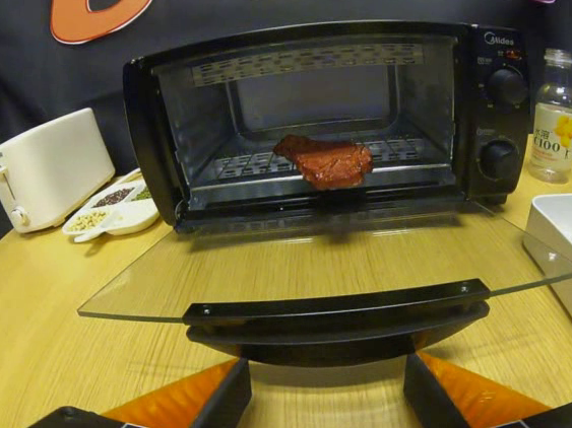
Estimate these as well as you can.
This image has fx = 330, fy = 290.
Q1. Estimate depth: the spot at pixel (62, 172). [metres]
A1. 0.392 meters.

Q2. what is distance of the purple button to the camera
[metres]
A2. No purple button in this image.

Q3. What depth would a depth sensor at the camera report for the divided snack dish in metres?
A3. 0.375 meters.

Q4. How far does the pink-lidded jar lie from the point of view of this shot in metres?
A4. Not in the image.

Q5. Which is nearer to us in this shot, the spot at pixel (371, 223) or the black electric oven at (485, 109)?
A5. The black electric oven at (485, 109).

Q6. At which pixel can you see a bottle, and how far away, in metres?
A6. (554, 119), 0.248 meters

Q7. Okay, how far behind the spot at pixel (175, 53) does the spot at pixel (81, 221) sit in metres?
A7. 0.148 meters.

